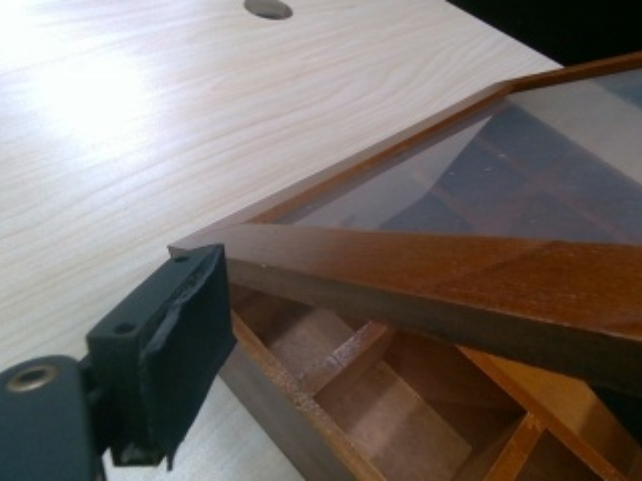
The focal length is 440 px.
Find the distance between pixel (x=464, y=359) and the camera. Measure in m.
Roughly 0.202m from the viewpoint.
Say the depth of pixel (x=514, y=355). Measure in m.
It's 0.071m away.
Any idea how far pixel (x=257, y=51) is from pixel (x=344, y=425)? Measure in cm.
It's about 32.4cm.
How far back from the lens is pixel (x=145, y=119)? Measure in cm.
That's 30.3cm.
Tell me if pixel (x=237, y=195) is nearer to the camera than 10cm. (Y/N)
N
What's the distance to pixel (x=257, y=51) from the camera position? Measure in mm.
Its depth is about 388mm.
